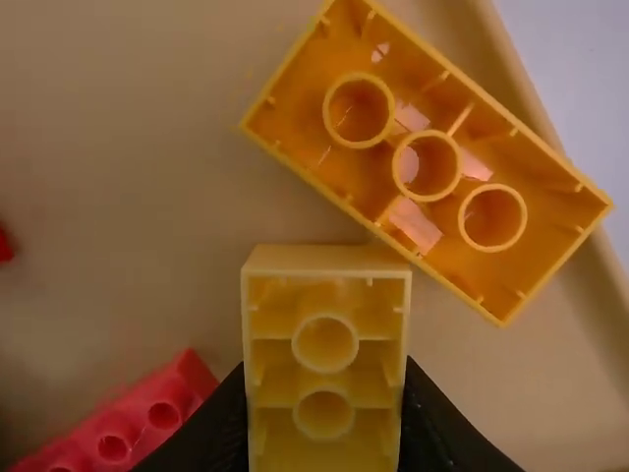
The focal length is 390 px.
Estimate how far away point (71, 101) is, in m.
0.09
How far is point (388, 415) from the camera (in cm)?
7.7
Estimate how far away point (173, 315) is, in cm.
10.2
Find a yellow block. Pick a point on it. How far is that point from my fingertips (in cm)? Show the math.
Where the fingertips would meet: at (324, 379), depth ≈ 9.5 cm
Yellow block: at (327, 260), depth ≈ 8.0 cm
Ahead = object depth - fingertip depth = 8.0 - 9.5 = -1.5 cm
Right of the fingertips ≈ 0.1 cm
Down from the fingertips ≈ -3.0 cm
Distance = √(ahead² + right² + down²) = √((-1.5)² + 0.1² + (-3.0)²) = 3.4 cm
